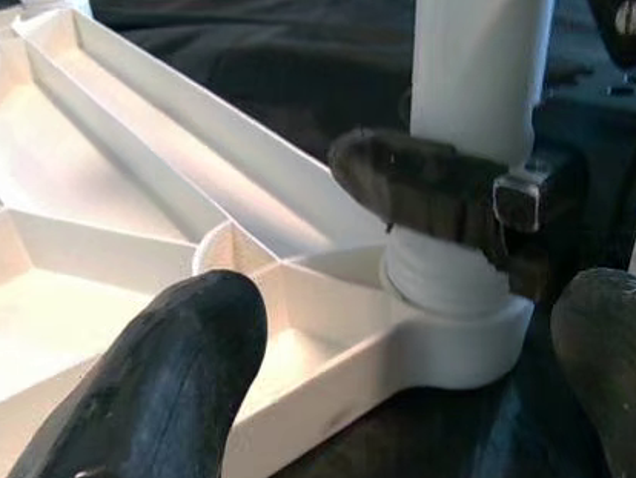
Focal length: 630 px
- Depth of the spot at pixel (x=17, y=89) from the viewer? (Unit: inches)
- approx. 15.6 in
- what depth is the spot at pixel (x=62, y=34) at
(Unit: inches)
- approx. 17.9 in
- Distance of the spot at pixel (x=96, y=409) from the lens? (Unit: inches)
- approx. 2.5 in
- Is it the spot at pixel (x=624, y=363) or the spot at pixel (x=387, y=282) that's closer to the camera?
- the spot at pixel (x=624, y=363)
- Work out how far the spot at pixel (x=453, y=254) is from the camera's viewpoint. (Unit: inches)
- approx. 6.9 in
